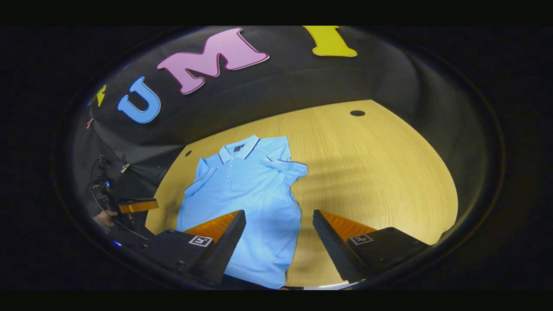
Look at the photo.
**Between pixel x=349, y=195 and pixel x=344, y=175, which is at greater depth?
[A] pixel x=349, y=195 [B] pixel x=344, y=175**
B

**How far from the camera would you say pixel x=273, y=221 is?
[A] 0.271 m [B] 1.049 m [C] 0.668 m [D] 0.425 m**
A

**Pixel x=344, y=175 from pixel x=349, y=195, distance?
[A] 0.057 m [B] 0.104 m**
A

**Tell me which of pixel x=167, y=201 and pixel x=200, y=83 is more distant from the lens.
[A] pixel x=200, y=83 [B] pixel x=167, y=201**
B

